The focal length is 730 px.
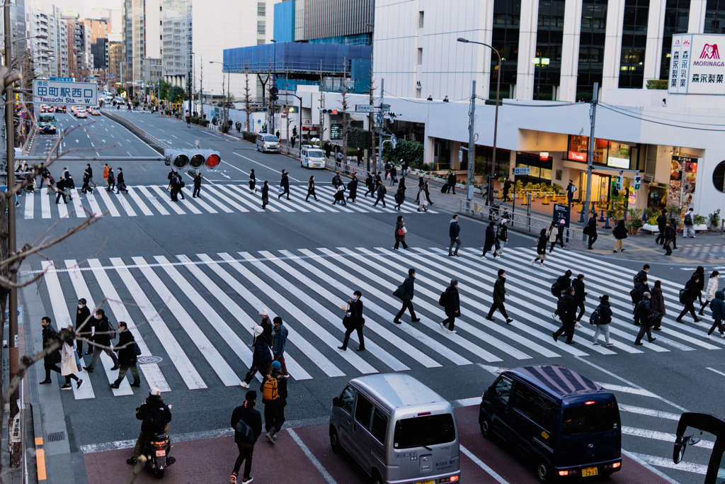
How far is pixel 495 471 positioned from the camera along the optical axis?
37.9 feet

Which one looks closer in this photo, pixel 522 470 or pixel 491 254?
pixel 522 470

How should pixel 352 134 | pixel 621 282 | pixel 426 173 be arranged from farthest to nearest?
1. pixel 352 134
2. pixel 426 173
3. pixel 621 282

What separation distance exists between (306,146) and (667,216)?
35.2m

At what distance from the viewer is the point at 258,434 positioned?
10766 mm

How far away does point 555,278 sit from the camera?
2603 centimetres

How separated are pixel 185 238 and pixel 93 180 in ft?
65.7

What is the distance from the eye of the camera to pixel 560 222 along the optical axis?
32406 millimetres

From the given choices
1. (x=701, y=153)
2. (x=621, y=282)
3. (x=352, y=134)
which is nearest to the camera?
(x=621, y=282)

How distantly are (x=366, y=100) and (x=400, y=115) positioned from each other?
10893 millimetres

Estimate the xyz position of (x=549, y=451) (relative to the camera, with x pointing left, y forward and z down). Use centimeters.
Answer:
(-281, 1091, 313)

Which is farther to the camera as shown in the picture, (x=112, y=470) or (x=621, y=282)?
(x=621, y=282)

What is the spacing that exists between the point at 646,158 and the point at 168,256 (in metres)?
27.4

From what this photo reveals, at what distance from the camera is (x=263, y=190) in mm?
37188

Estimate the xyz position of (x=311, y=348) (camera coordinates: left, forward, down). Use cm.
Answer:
(121, 1738, 254)

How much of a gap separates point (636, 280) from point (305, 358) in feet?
35.1

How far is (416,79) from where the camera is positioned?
6750 centimetres

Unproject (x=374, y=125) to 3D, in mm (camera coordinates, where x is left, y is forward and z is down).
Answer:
(-1023, 63719, -10234)

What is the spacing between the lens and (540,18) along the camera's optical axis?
186 feet

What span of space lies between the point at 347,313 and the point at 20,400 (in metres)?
7.83

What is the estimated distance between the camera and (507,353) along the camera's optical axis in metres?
17.6

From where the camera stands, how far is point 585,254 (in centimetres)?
3089

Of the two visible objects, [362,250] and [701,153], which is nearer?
[362,250]
